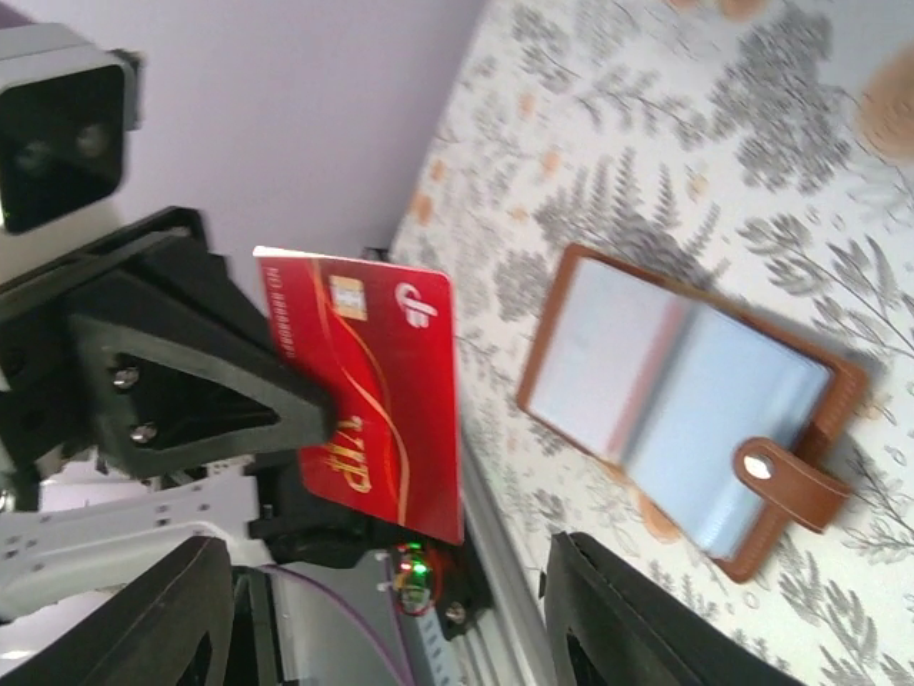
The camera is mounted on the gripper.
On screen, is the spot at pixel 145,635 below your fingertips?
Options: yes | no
yes
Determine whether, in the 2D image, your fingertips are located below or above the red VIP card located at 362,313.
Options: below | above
below
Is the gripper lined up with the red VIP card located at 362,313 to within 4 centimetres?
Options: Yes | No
Yes
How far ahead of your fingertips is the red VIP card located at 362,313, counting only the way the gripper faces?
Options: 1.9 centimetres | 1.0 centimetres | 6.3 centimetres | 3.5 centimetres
6.3 centimetres
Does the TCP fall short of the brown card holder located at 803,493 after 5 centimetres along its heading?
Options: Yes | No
Yes
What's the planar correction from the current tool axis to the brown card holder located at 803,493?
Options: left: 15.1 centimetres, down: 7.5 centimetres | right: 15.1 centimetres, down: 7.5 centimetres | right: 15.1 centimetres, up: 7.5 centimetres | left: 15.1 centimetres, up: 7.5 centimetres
right: 15.1 centimetres, down: 7.5 centimetres
